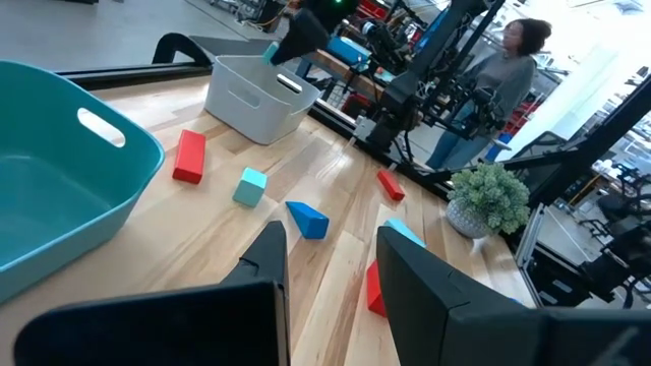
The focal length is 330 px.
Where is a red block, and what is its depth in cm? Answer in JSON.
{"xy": [190, 154], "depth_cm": 38.7}
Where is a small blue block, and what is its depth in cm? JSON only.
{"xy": [312, 222], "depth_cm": 39.1}
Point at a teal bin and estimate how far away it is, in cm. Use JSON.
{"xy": [75, 179], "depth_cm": 28.1}
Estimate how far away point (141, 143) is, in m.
0.261
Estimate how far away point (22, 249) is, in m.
0.223
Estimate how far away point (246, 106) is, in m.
0.496
